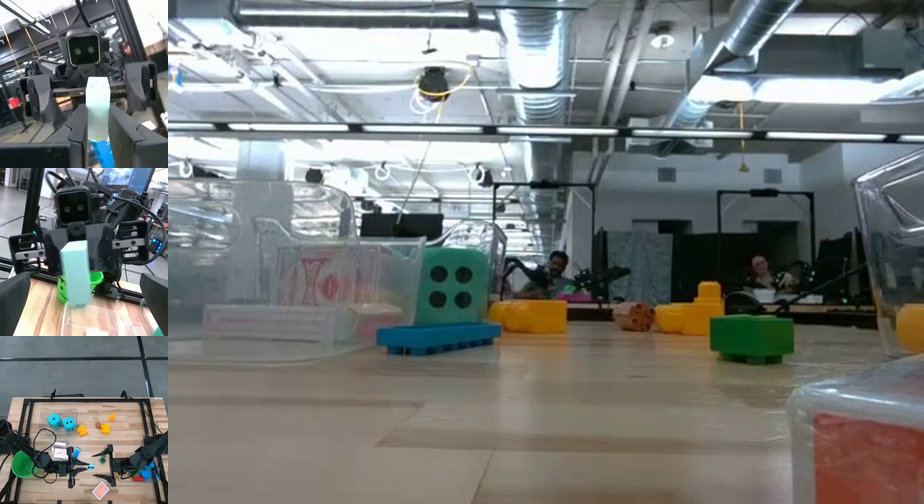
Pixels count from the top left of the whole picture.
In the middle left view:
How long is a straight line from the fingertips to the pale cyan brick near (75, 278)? 16 mm
